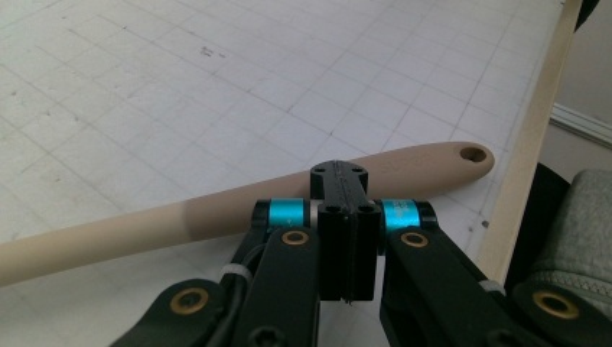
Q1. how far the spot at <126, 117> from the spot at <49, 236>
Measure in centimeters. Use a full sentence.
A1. In the real scene, the spot at <126, 117> and the spot at <49, 236> are separated by 7.4 cm, point to point.

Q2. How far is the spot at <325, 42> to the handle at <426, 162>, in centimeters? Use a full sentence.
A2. The real-world distance between the spot at <325, 42> and the handle at <426, 162> is approximately 10.7 cm.

